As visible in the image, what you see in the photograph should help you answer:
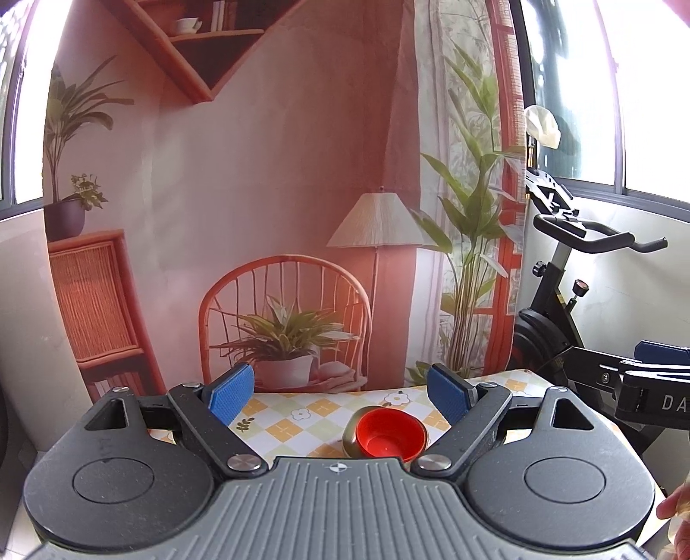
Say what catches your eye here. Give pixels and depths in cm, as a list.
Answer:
- checked tablecloth [298,422]: 64.4 cm
- red bowl [390,433]: 55.3 cm

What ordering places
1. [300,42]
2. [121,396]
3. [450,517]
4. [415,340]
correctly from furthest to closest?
1. [415,340]
2. [300,42]
3. [121,396]
4. [450,517]

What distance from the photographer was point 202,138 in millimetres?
559

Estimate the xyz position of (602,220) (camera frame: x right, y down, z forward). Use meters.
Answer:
(0.999, -0.266, 0.894)

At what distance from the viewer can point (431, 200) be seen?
29.67 inches

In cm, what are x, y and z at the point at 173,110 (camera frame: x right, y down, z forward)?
(-33.6, -36.8, 52.1)

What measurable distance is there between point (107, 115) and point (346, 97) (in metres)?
0.528

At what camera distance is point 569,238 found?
633 mm

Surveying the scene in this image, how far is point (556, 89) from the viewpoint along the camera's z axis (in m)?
1.125

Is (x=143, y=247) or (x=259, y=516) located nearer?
(x=259, y=516)

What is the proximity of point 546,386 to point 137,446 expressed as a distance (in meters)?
0.916

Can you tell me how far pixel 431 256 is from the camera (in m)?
0.807

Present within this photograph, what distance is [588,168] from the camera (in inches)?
42.43

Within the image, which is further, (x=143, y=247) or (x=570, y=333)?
(x=570, y=333)

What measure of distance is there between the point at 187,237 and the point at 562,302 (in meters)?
1.093

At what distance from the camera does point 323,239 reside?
0.701 metres

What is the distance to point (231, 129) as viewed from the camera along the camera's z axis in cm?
57.1

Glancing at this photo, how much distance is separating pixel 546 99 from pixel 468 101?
1021 millimetres
